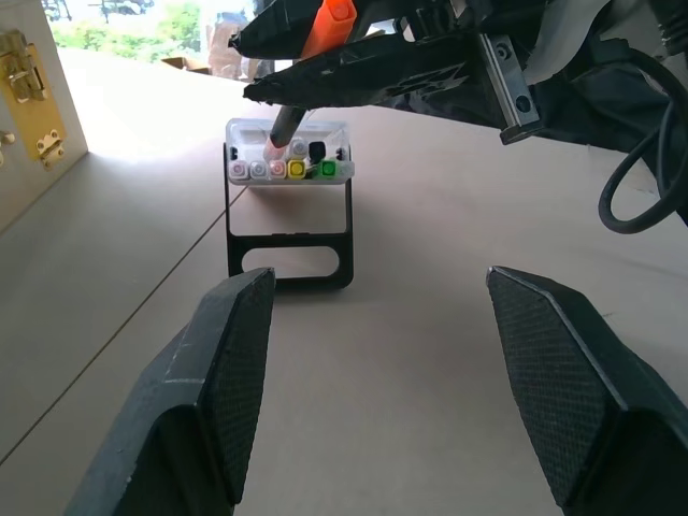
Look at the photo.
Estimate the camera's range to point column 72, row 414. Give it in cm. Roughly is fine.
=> ~19 centimetres.
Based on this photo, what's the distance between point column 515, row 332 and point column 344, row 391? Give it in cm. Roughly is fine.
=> ~14 centimetres.
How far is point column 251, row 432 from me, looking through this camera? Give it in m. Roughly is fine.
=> ~0.08 metres.
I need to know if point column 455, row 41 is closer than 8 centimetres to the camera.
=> No.
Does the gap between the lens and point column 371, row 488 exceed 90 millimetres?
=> Yes.
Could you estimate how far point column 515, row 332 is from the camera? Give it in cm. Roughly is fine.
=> ~9 centimetres.
